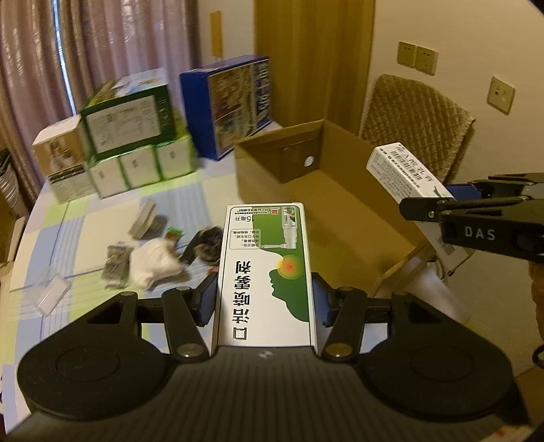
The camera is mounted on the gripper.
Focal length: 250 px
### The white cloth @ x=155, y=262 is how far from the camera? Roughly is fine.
35 cm

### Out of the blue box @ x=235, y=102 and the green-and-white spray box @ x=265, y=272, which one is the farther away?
The blue box

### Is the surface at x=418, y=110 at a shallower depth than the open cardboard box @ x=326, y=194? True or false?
False

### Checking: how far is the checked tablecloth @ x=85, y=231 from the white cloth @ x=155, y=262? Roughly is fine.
25 cm

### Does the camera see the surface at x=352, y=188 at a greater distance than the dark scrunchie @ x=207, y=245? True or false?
True

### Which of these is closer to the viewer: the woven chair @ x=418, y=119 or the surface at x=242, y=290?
The surface at x=242, y=290

